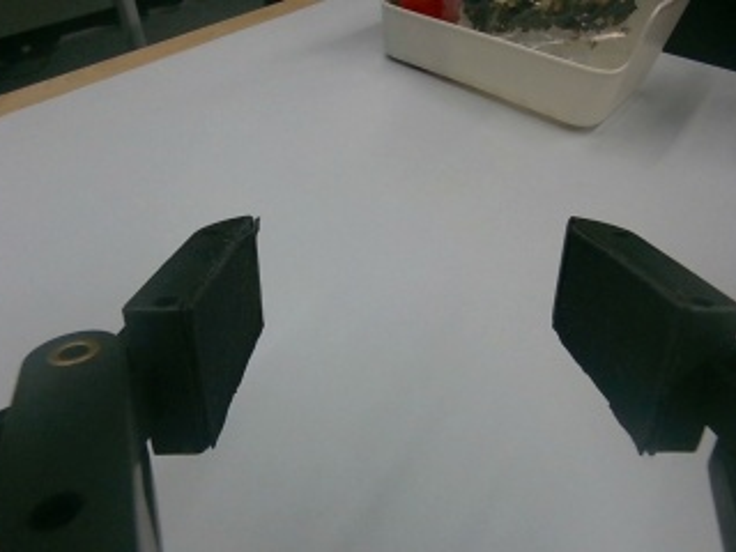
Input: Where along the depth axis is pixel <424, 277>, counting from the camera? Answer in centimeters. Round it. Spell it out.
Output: Twenty-seven centimetres
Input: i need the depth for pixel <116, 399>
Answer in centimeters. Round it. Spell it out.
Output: Six centimetres
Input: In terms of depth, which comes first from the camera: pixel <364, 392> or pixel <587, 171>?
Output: Pixel <364, 392>
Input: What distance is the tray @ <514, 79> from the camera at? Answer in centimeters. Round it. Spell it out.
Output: Thirty-nine centimetres
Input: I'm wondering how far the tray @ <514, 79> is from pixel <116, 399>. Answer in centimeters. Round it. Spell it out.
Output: Forty centimetres
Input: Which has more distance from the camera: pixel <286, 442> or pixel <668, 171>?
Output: Pixel <668, 171>
